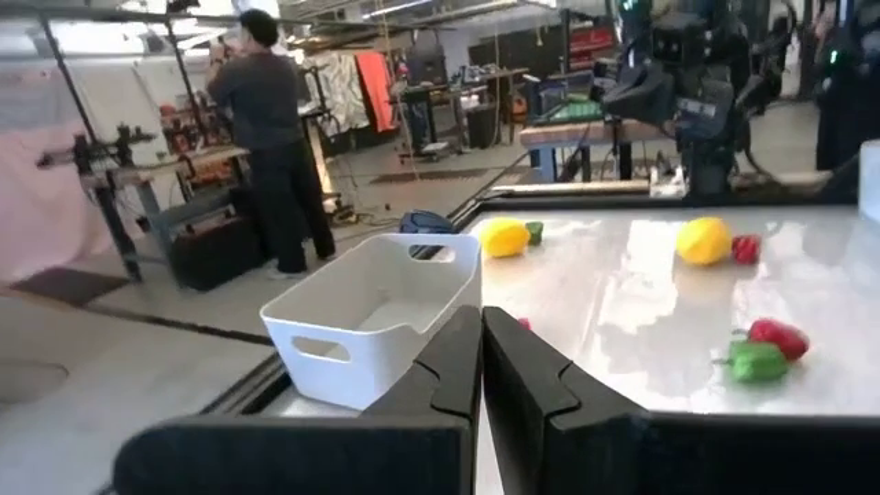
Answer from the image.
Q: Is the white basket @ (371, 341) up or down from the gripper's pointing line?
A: Down
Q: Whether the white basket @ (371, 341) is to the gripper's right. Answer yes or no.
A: No
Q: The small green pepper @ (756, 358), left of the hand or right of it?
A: Right
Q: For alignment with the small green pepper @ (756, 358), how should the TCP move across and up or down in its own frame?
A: Right: 0.211 meters, then down: 0.122 meters
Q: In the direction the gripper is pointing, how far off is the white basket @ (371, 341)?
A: 0.169 meters
